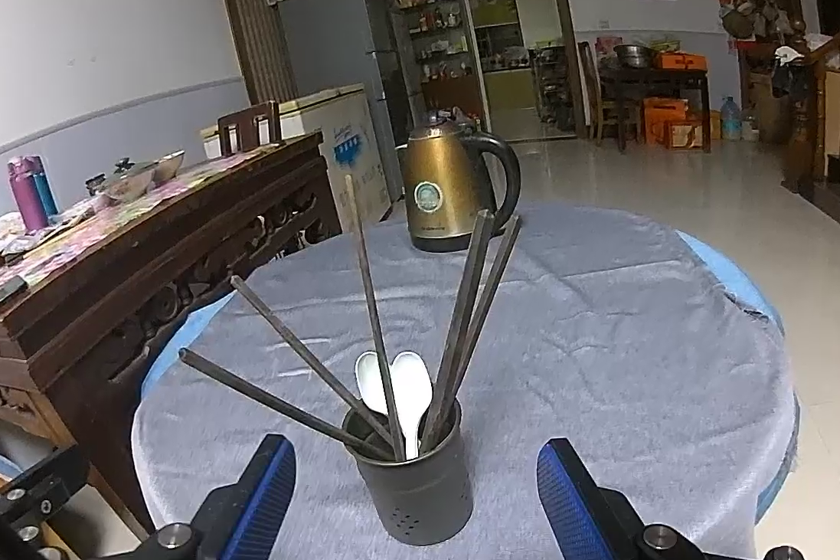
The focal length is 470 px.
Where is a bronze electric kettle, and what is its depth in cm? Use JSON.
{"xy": [449, 185], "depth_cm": 76.3}
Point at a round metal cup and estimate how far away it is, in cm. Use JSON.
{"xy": [423, 499], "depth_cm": 30.1}
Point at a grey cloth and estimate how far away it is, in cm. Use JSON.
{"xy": [615, 344], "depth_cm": 49.5}
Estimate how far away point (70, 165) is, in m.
1.383
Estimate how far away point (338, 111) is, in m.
2.318
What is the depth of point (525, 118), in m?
4.826
